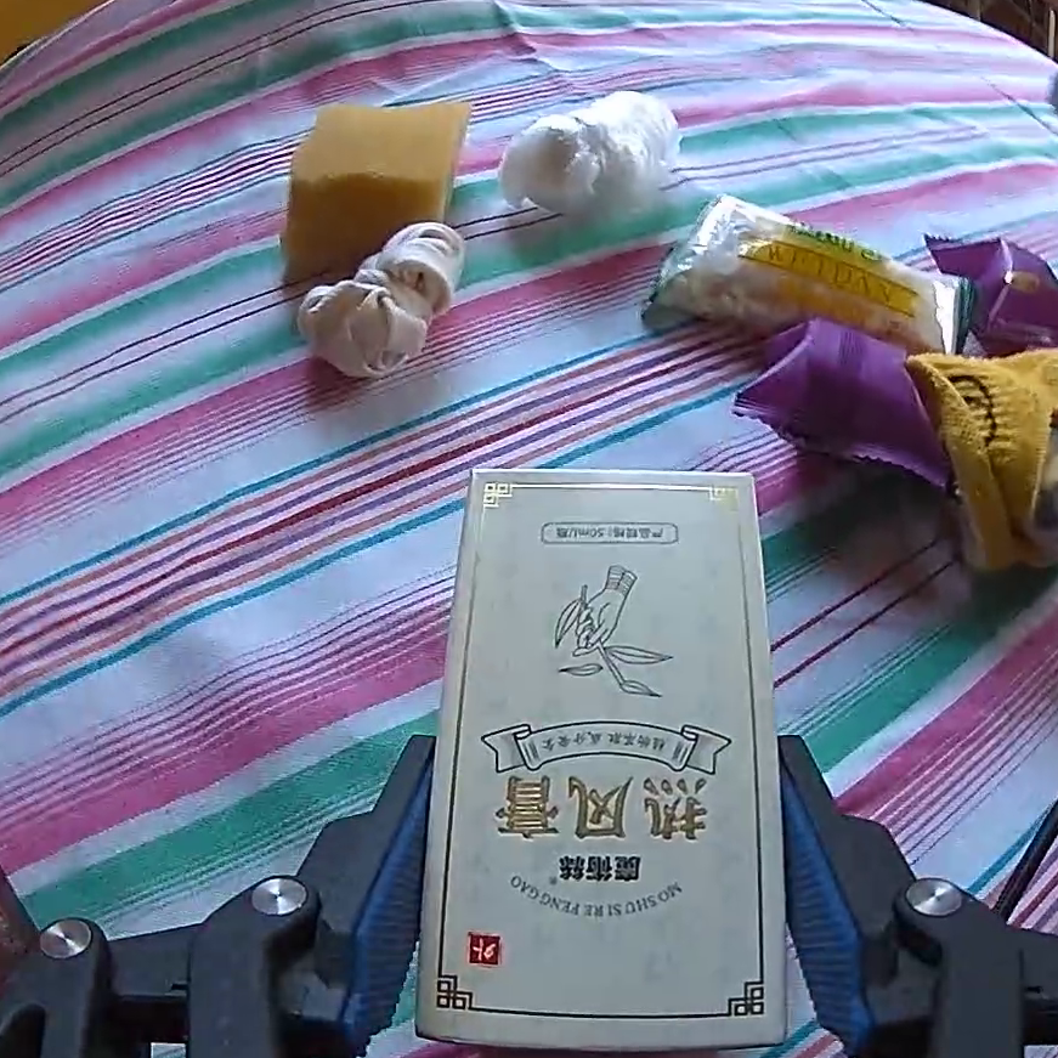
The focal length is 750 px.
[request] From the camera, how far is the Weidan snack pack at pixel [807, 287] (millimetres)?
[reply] 216
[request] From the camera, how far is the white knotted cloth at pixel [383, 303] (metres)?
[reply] 0.188
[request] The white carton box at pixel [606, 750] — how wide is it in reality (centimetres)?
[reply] 4.7
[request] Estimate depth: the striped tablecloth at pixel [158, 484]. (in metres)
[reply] 0.179
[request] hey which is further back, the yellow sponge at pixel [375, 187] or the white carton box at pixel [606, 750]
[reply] yellow sponge
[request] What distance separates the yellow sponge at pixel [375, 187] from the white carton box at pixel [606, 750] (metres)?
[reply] 0.192
